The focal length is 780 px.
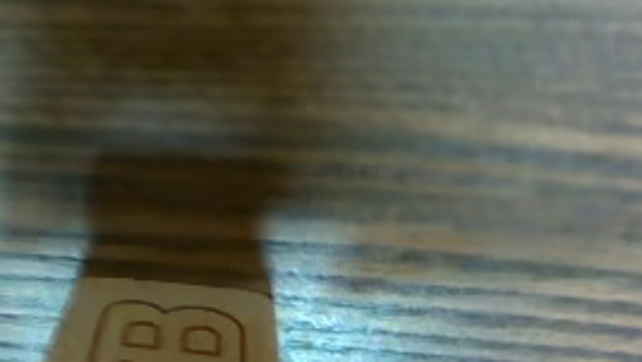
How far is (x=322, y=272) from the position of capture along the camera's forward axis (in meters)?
0.12

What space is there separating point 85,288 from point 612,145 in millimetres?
74

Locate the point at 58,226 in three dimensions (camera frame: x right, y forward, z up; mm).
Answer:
(-38, 109, -7)

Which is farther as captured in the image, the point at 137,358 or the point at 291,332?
the point at 291,332

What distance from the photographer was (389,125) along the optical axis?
10.8cm

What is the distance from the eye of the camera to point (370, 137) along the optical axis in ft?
0.36

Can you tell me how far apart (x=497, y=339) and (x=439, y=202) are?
0.02 m

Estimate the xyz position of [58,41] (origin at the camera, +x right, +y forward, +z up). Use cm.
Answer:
(-3.5, 9.9, 1.9)

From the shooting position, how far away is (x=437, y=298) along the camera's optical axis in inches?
4.66

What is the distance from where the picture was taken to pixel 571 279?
0.390ft

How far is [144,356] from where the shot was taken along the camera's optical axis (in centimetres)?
9.6

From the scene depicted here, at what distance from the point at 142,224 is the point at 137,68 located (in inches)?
0.90

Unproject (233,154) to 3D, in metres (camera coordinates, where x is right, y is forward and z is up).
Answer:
(-0.012, 0.108, 0.004)

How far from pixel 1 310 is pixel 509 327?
75 millimetres

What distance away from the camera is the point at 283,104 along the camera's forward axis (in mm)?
106

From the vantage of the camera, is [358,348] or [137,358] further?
[358,348]

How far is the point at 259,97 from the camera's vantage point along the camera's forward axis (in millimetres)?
105

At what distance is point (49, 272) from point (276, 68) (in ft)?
0.15

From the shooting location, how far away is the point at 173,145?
0.11 meters

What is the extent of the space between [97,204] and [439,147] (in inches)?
1.88
